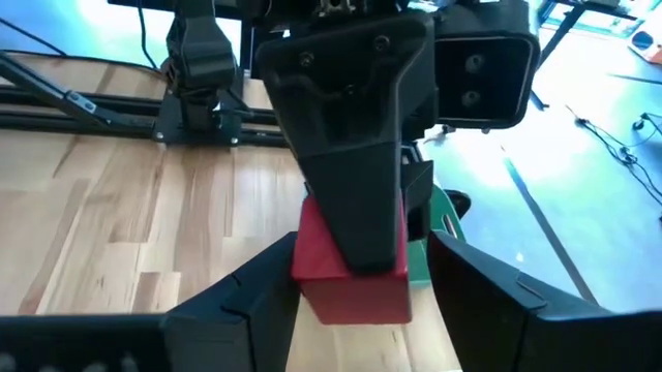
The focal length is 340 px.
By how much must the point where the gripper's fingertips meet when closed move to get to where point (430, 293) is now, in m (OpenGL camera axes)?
(0.121, -0.133, -0.363)

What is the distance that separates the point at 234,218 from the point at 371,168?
40.6 centimetres

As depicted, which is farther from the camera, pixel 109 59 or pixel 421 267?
pixel 109 59

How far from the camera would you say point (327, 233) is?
0.322 ft

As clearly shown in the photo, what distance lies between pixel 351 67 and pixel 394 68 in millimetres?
15

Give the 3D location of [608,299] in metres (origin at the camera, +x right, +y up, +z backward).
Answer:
(1.355, -0.560, -1.657)

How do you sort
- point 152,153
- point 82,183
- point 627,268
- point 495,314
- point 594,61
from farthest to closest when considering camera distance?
point 594,61
point 627,268
point 152,153
point 82,183
point 495,314

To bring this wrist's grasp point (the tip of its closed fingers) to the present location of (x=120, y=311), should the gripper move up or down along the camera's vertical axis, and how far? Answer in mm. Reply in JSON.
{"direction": "down", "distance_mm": 118}

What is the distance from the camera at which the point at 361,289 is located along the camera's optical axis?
0.094 meters

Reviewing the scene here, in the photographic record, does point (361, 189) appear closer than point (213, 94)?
Yes

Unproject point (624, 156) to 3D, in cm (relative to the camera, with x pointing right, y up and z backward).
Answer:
(224.9, 24.1, -260.0)

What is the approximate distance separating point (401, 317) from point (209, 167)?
46.8 cm

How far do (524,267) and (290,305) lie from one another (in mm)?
1878

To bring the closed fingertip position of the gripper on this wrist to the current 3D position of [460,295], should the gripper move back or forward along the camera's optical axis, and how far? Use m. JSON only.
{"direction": "back", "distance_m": 0.027}

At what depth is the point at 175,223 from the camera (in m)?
0.444

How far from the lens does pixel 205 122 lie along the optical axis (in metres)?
0.513

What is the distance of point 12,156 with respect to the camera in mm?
450

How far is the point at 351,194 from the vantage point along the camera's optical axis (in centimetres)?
9.6

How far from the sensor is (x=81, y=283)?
371 millimetres

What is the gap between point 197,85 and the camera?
44.3 centimetres

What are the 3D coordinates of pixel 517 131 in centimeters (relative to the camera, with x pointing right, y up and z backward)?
(133.8, 41.3, -247.4)

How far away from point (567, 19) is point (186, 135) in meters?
3.146

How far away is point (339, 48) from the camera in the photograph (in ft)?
0.371

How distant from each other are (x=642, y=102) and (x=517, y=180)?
8.049 ft

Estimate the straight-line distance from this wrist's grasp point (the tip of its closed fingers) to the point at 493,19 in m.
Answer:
0.114

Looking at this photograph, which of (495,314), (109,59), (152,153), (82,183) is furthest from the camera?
(109,59)

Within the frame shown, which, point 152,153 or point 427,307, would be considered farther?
point 152,153
